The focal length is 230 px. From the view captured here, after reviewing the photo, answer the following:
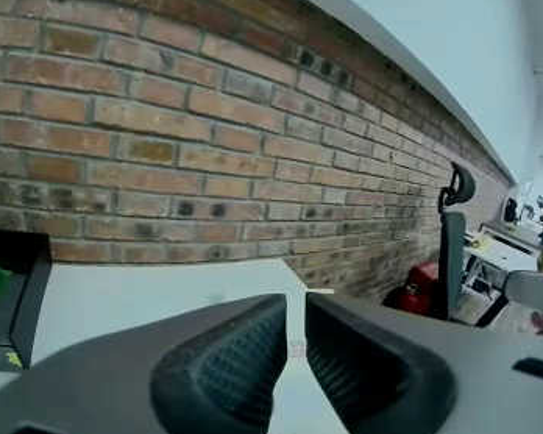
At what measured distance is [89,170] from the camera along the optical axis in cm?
43.0

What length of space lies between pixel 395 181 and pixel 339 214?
35.0cm

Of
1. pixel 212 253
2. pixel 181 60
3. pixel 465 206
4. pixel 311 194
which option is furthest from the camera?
pixel 465 206

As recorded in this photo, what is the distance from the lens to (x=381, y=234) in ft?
3.498

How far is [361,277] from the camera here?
113.1 centimetres

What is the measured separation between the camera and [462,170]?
2.500ft

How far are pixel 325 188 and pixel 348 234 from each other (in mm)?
277

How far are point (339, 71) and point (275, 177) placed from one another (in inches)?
14.77

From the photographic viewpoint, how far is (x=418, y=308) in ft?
4.477

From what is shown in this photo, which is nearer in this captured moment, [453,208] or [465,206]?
[453,208]

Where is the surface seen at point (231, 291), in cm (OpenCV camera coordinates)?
(-10.1, 18.8, 59.3)

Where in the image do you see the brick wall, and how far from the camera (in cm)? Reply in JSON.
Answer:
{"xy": [188, 141], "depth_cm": 50.2}

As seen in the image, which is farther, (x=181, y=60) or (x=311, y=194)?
(x=311, y=194)

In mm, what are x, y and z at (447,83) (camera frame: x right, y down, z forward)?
(640, -471, 629)

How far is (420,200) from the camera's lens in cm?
115.1

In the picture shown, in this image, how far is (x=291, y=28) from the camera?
47.6 centimetres

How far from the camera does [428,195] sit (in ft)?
3.895

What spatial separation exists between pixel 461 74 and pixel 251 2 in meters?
0.857
